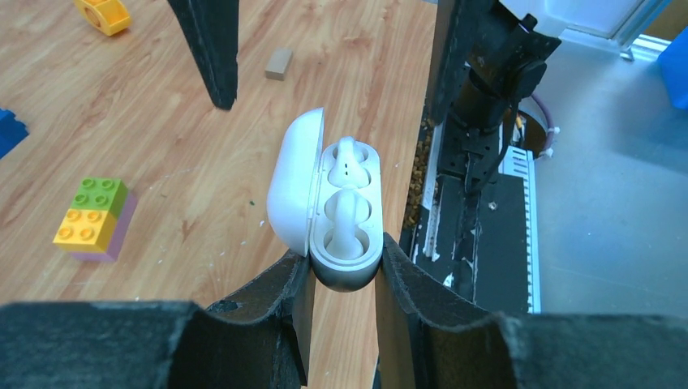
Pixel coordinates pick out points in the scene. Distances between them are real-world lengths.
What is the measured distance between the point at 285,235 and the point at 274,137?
31.8 cm

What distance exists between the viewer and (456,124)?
0.439 metres

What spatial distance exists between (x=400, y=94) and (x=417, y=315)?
0.435m

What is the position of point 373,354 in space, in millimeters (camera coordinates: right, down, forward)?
(20, 133, 297)

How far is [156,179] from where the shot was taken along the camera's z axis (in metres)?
0.358

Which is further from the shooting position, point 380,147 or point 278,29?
point 278,29

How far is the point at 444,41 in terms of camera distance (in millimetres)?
127

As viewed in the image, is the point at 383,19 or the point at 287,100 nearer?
the point at 287,100

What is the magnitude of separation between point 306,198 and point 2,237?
0.362 metres

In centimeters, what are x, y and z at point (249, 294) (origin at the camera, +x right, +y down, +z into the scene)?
(-2.4, 2.3, 8.2)

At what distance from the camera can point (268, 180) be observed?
0.373 m

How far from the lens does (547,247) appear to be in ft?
1.216

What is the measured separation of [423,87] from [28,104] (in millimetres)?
470

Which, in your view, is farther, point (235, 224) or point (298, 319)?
point (235, 224)

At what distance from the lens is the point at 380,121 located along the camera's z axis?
0.438m

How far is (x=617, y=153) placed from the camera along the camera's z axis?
0.460 metres

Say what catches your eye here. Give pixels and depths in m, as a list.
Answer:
- tan block (279, 64): 0.452 m
- white charging case (296, 173): 0.107 m

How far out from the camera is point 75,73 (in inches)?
16.46
